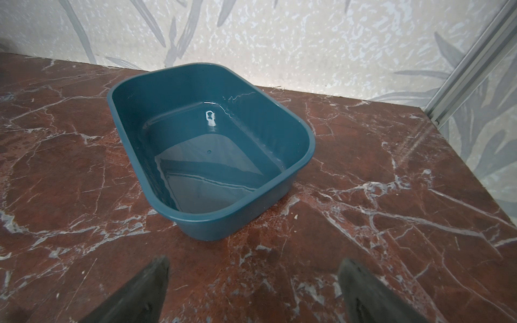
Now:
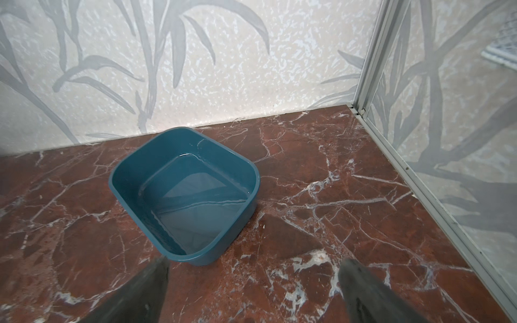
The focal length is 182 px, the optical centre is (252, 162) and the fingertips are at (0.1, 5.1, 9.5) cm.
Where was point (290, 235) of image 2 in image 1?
[334, 240]
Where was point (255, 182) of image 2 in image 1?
[307, 149]
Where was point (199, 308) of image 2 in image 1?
[179, 302]
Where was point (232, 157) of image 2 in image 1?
[278, 111]
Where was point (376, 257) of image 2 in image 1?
[473, 320]
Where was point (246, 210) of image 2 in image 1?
[278, 187]
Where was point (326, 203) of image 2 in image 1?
[390, 213]
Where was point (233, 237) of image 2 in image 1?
[251, 217]
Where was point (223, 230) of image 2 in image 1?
[241, 201]
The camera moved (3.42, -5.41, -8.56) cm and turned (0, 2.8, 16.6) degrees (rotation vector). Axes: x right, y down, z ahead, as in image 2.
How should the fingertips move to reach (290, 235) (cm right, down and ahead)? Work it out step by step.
Same point in image 1: (334, 240)
Lens distortion: small
Corrected for the turn = (334, 240) rotated by (0, -2.8, -16.6) degrees = (342, 213)
Disparity in x = 342 − 290 = 52 px
Pixels from centre = 342 − 252 = 90 px
Depth = (focal length × move right − pixels from centre × move ahead) / disparity = (182 × 3.42 − 90 × (-8.56)) / 52 = (622.44 − (-770.4)) / 52 = 1392.84 / 52 = 26.8 cm
Right of the camera ≈ 5.7 cm
Down from the camera ≈ 10.0 cm
From the fingertips = (right, down, depth) − fingertips = (5.7, 10.0, 26.8) − (0.1, 5.1, 9.5) = (5.6, 4.9, 17.3) cm
Between the fingers? no
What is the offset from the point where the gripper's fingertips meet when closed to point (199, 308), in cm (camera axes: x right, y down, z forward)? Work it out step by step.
Same point in image 1: (179, 302)
Lens distortion: small, but non-square pixels can throw off triangulation
Depth ≈ 23.0 cm
Right of the camera ≈ -6.7 cm
Down from the camera ≈ 17.3 cm
From the fingertips = (right, down, depth) − fingertips = (-6.7, 17.3, 23.0) − (0.1, 5.1, 9.5) = (-6.8, 12.2, 13.5) cm
Between the fingers? no
